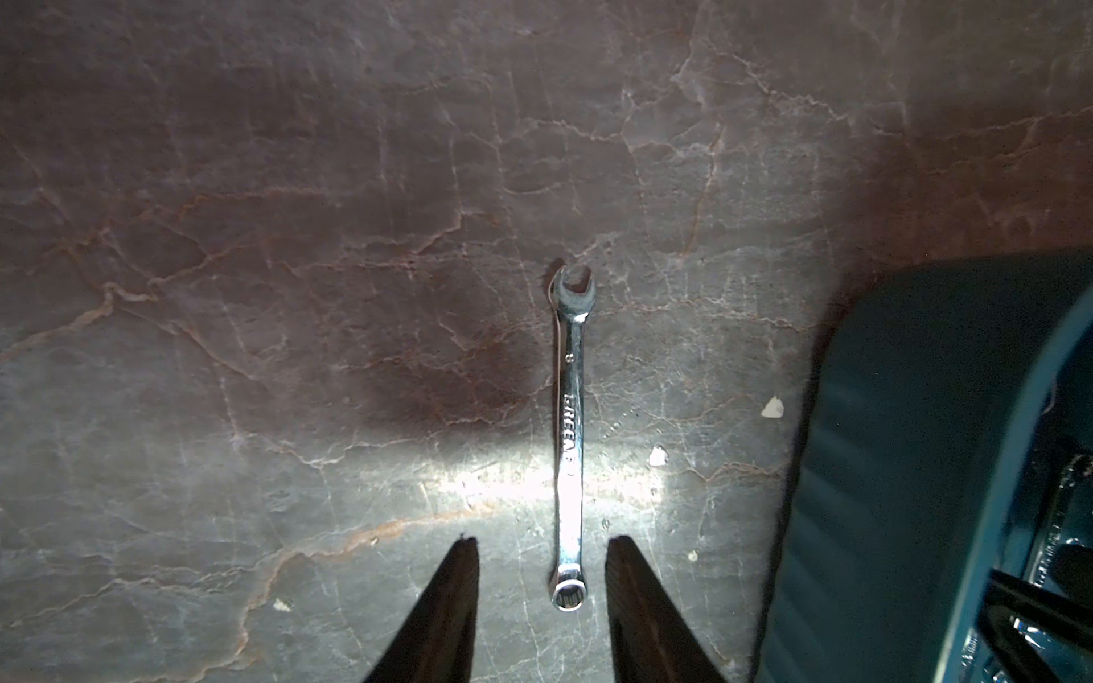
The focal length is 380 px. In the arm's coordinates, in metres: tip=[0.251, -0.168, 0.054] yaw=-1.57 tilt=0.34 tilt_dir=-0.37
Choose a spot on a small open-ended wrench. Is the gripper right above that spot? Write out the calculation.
Small open-ended wrench: at (574, 304)
Going straight down, the gripper lands at: (527, 466)
Error right in the image ≈ 0.017 m
Error up in the image ≈ 0.055 m
Image right, in the arm's axes = (cos(yaw), sin(yaw)) = (cos(-1.57), sin(-1.57)) = (0.001, -1.000)
Image up, in the arm's axes = (-sin(yaw), cos(yaw)) = (1.000, 0.001)
Move = error right * image right + error up * image up = 0.017 * (0.001, -1.000) + 0.055 * (1.000, 0.001) = (0.055, -0.017) m
Goal = tip + move = (0.251, -0.168) + (0.055, -0.017) = (0.306, -0.185) m
Distance to move = sqrt(0.055^2 + (-0.017)^2) = 0.058 m
Lined up (within 0.02 m)? 0.058 >= 0.02, so no
